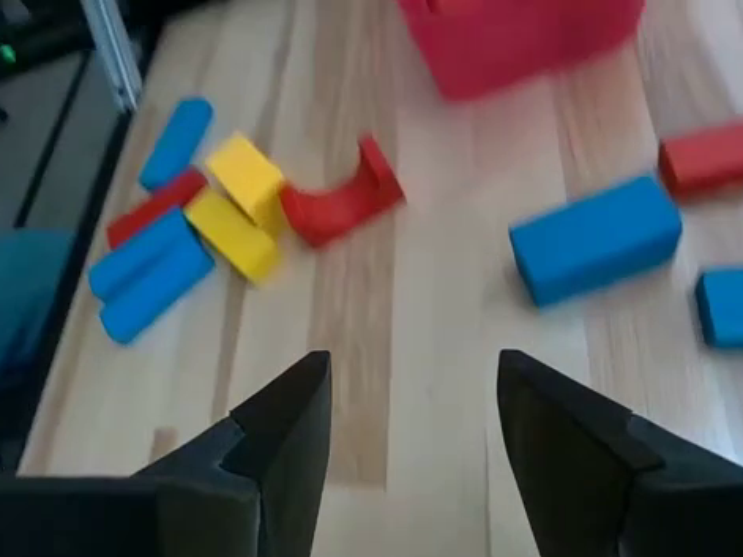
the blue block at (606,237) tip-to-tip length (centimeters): 6.2
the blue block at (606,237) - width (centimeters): 3.7
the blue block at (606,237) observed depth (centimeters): 20.0
